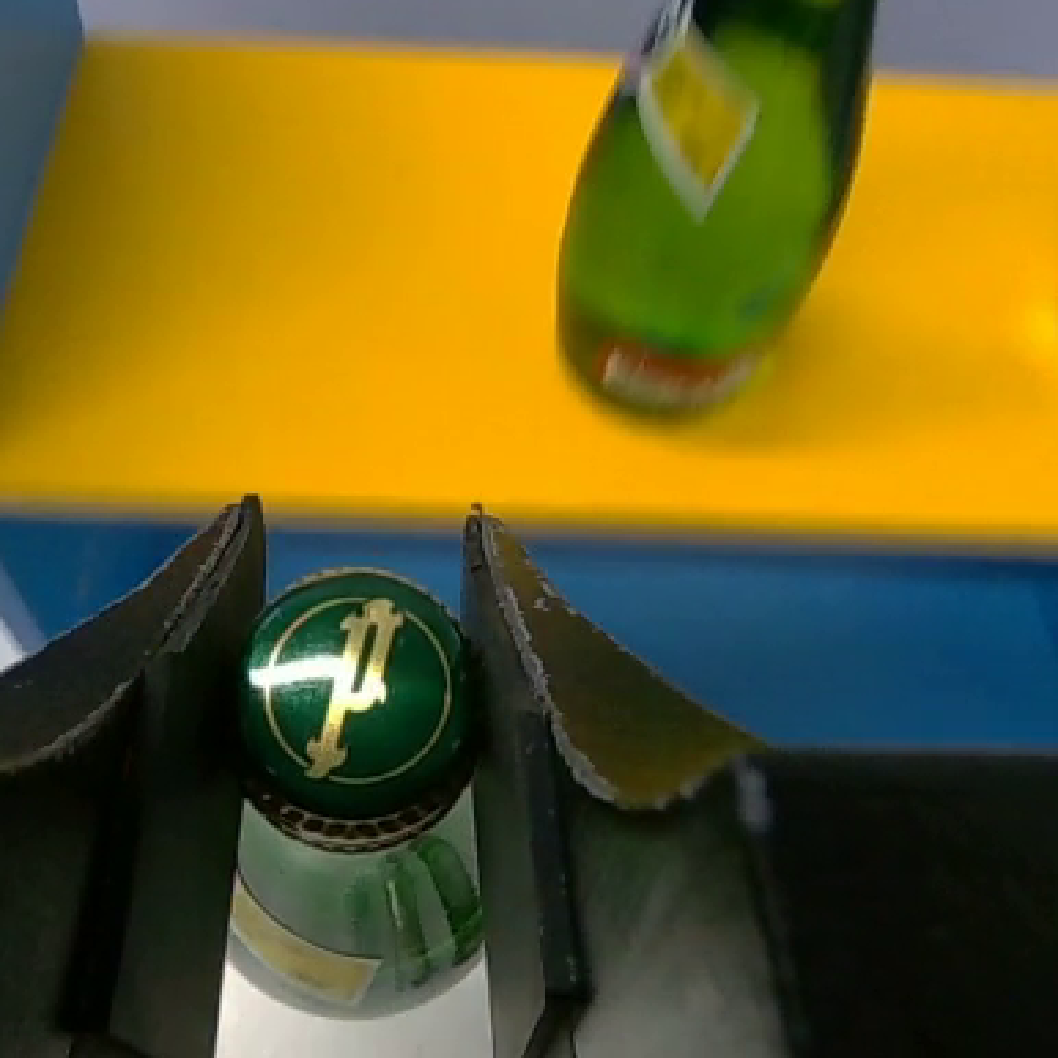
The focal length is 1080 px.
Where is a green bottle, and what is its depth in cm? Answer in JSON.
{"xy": [719, 168], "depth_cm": 23.8}
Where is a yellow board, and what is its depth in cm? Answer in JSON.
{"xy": [286, 280], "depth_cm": 34.5}
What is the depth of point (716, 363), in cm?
28.9
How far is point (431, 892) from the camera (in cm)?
14.0
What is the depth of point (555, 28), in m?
0.533
